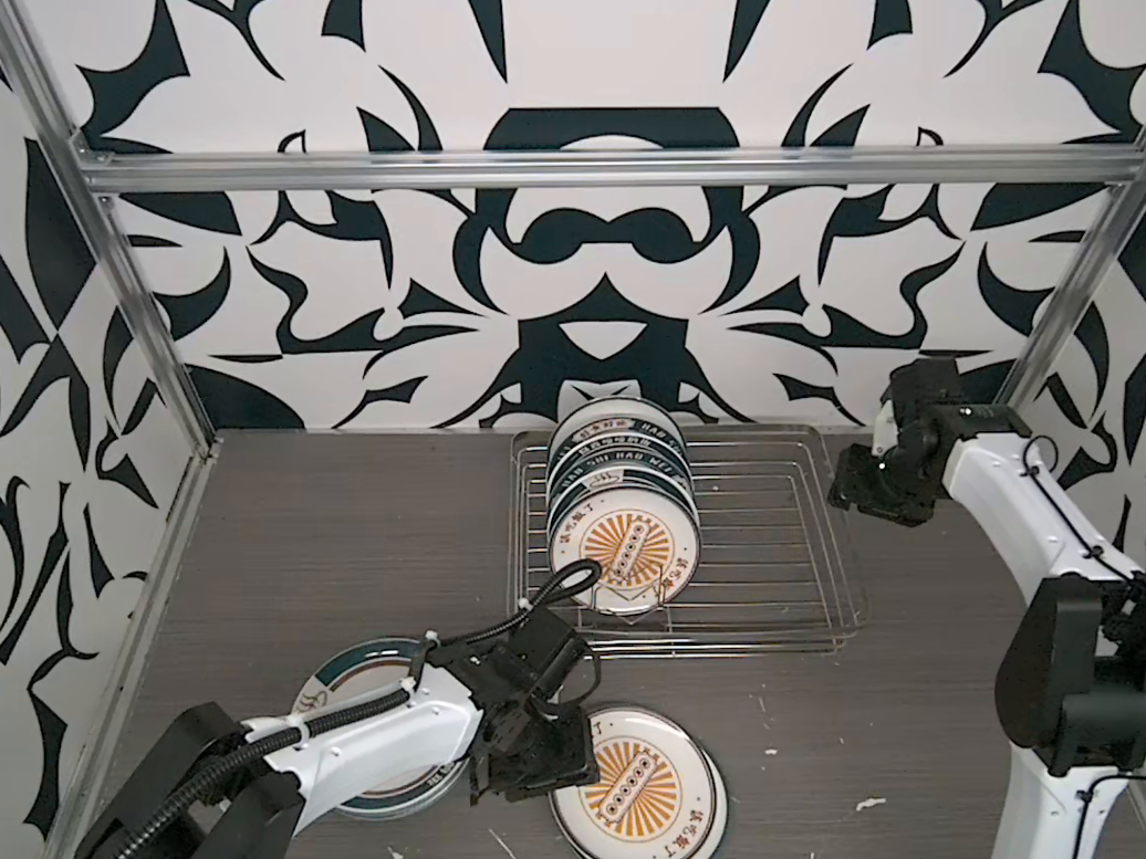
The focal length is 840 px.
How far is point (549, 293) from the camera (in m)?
1.094
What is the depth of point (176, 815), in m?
0.413
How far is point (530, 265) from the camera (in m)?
1.062
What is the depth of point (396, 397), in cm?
122.0
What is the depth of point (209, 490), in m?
1.207
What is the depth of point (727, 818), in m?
0.861
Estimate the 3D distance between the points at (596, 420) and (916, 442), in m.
0.387
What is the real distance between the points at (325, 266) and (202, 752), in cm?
74.9
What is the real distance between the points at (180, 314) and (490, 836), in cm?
77.7
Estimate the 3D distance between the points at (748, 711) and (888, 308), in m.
0.574
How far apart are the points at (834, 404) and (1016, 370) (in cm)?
24.7
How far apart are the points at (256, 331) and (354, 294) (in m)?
0.152
